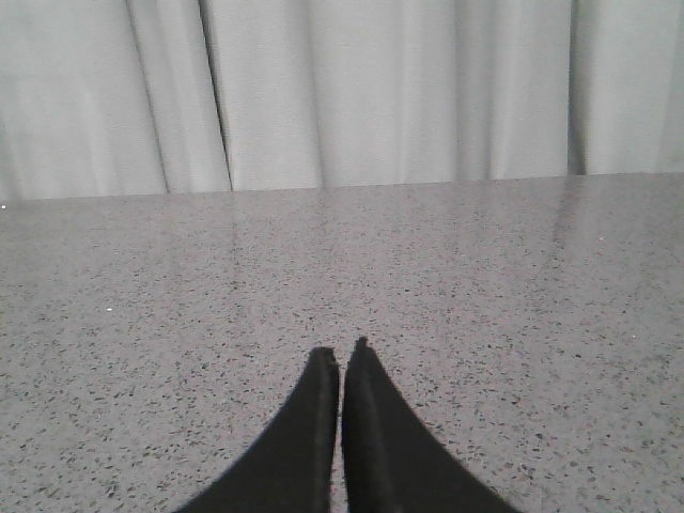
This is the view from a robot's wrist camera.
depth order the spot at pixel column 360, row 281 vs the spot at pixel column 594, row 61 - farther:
The spot at pixel column 594, row 61.
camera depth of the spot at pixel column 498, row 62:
576 mm.
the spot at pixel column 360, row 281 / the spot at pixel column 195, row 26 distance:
334 mm.
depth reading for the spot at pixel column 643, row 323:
319 mm.
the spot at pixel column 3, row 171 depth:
589 mm.
